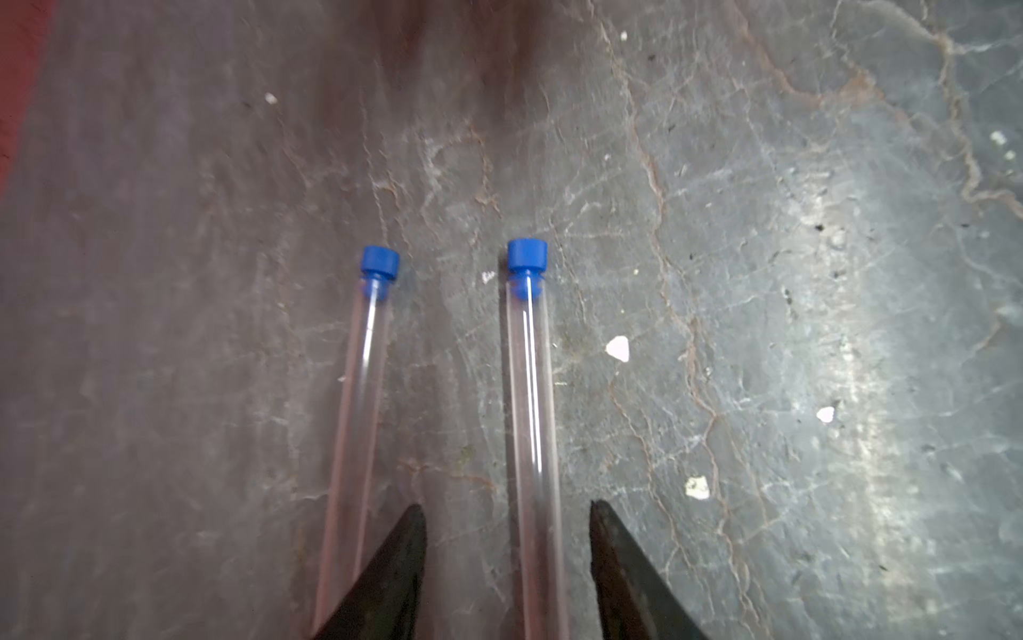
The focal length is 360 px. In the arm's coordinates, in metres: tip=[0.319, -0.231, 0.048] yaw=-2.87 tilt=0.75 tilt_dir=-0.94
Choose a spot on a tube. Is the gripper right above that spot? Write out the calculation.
Tube: pixel (541, 554)
Where the gripper would land: (542, 489)
Gap right in the image ≈ -0.001 m
Gap up in the image ≈ -0.019 m
Image right, in the arm's axes = (cos(yaw), sin(yaw)) = (cos(-2.87), sin(-2.87)) = (-0.963, -0.268)
Image up, in the arm's axes = (-sin(yaw), cos(yaw)) = (0.268, -0.963)
Move = gap right · image right + gap up · image up = -0.001 · (-0.963, -0.268) + (-0.019) · (0.268, -0.963) = (-0.004, 0.019) m
New position = tip + move = (0.319, -0.231) + (-0.004, 0.019) = (0.315, -0.212) m
Distance to move = √((-0.004)² + 0.019²) = 0.019 m
Lined up (within 0.02 m)? 0.019 < 0.02, so yes
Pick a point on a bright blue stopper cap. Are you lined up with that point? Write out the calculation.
Bright blue stopper cap: pixel (527, 249)
Where the gripper would land: (542, 489)
Gap right in the image ≈ 0.000 m
Gap up in the image ≈ 0.081 m
Image right, in the arm's axes = (cos(yaw), sin(yaw)) = (cos(-2.87), sin(-2.87)) = (-0.963, -0.268)
Image up, in the arm's axes = (-sin(yaw), cos(yaw)) = (0.268, -0.963)
Move = gap right · image right + gap up · image up = 0.000 · (-0.963, -0.268) + 0.081 · (0.268, -0.963) = (0.022, -0.078) m
New position = tip + move = (0.319, -0.231) + (0.022, -0.078) = (0.341, -0.309) m
Distance to move = √(0.022² + (-0.078)²) = 0.081 m
Lined up (within 0.02 m)? 0.081 ≥ 0.02, so no
